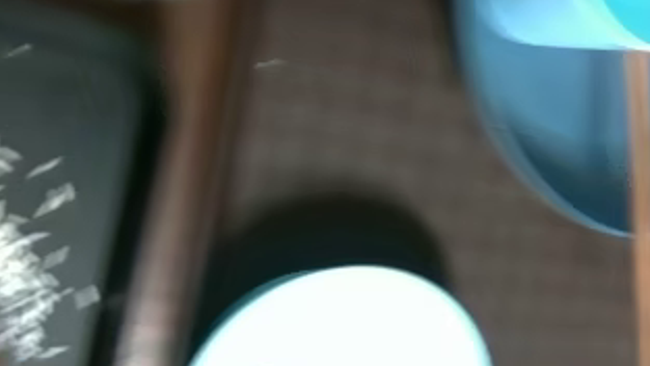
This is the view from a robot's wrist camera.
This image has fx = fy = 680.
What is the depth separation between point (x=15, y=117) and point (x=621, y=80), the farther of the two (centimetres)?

~7.3 centimetres.

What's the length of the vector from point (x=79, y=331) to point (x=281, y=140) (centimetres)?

~10.3 centimetres.

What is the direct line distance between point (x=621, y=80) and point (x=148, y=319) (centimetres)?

~24.5 centimetres.

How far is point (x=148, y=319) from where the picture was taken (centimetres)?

~27.0 centimetres.

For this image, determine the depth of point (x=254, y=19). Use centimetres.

~26.9 centimetres.

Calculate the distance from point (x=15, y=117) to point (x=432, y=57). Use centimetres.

~16.4 centimetres.

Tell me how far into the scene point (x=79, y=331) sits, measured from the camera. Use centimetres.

~26.2 centimetres.

